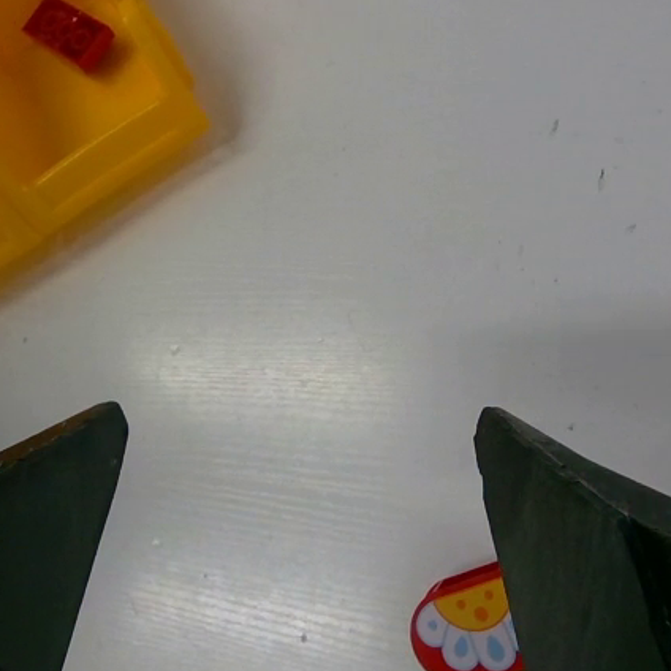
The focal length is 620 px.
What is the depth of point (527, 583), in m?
0.11
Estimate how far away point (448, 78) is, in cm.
33.6
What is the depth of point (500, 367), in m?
0.30
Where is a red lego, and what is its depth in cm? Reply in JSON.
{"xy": [70, 30], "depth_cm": 39.6}
